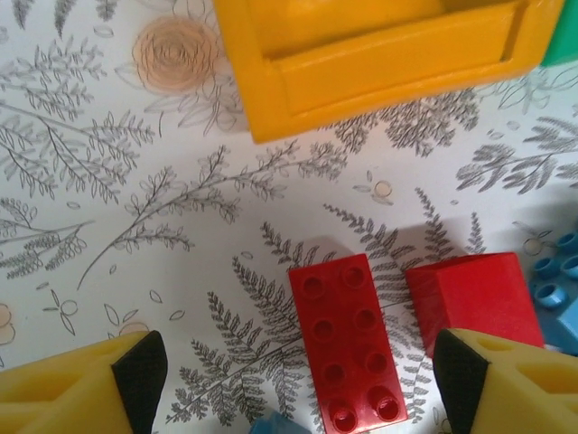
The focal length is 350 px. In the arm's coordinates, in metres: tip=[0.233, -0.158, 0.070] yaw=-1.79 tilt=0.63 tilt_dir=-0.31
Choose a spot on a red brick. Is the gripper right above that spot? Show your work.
Red brick: at (349, 339)
Where the gripper would land: (289, 321)
Error right in the picture ≈ 0.021 m
Error up in the picture ≈ -0.004 m
Picture right, in the arm's axes = (cos(yaw), sin(yaw)) = (cos(-1.79), sin(-1.79)) = (-0.217, -0.976)
Picture up, in the arm's axes = (-sin(yaw), cos(yaw)) = (0.976, -0.217)
Move = error right * picture right + error up * picture up = 0.021 * (-0.217, -0.976) + (-0.004) * (0.976, -0.217) = (-0.008, -0.020) m
Target = tip + move = (0.233, -0.158) + (-0.008, -0.020) = (0.225, -0.178) m
Distance to move = sqrt((-0.008)^2 + (-0.020)^2) = 0.022 m
Lined up (within 0.02 m)? 0.022 >= 0.02, so no
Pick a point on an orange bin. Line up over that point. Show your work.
Orange bin: at (380, 63)
Where the gripper would land: (289, 321)
Error right in the picture ≈ 0.032 m
Error up in the picture ≈ 0.094 m
Picture right, in the arm's axes = (cos(yaw), sin(yaw)) = (cos(-1.79), sin(-1.79)) = (-0.217, -0.976)
Picture up, in the arm's axes = (-sin(yaw), cos(yaw)) = (0.976, -0.217)
Move = error right * picture right + error up * picture up = 0.032 * (-0.217, -0.976) + 0.094 * (0.976, -0.217) = (0.085, -0.052) m
Target = tip + move = (0.233, -0.158) + (0.085, -0.052) = (0.318, -0.210) m
Distance to move = sqrt(0.085^2 + (-0.052)^2) = 0.100 m
Lined up before the move (within 0.02 m)? 0.100 >= 0.02, so no
